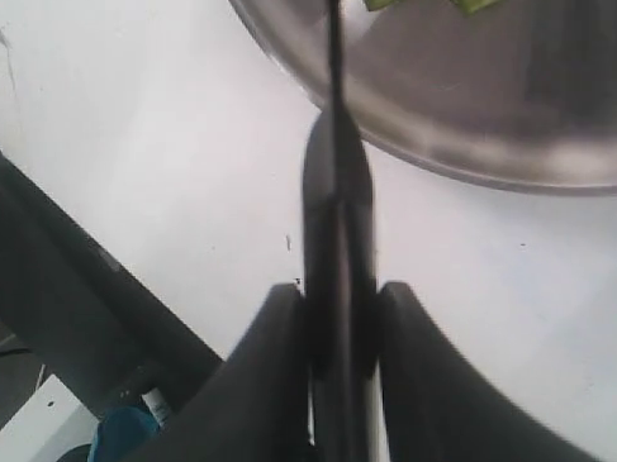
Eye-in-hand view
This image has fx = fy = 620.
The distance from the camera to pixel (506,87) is 8.3 in.
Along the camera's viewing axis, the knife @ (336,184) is 4.4 in out.
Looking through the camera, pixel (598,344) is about 9.1 in away.
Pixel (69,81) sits 12.4 in from the camera.
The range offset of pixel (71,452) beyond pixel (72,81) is 10.0 in.
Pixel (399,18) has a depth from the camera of 8.6 in.
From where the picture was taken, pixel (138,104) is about 11.7 in away.
